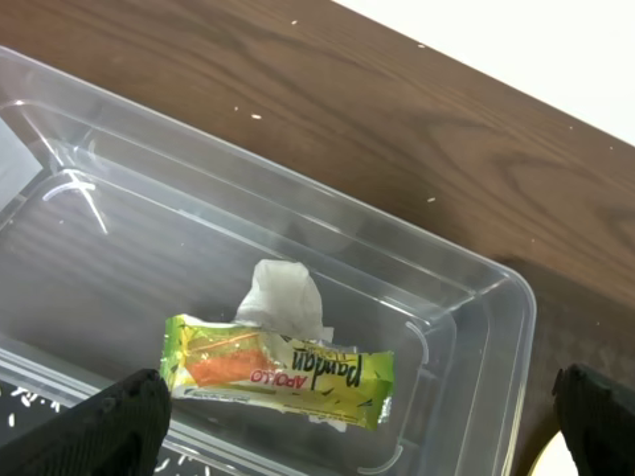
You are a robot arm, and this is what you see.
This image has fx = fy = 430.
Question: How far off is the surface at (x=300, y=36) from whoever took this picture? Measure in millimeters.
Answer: It's 419 mm away.

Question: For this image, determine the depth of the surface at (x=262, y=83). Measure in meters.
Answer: It's roughly 0.387 m from the lens.

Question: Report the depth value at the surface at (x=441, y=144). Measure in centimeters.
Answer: The surface at (x=441, y=144) sits about 38.4 cm away.

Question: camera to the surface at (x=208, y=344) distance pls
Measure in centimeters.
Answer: Close to 25.8 cm.

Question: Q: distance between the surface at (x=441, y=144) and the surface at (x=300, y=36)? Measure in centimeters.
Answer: Straight line: 17.3 cm.

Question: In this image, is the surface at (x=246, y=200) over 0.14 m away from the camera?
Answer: yes

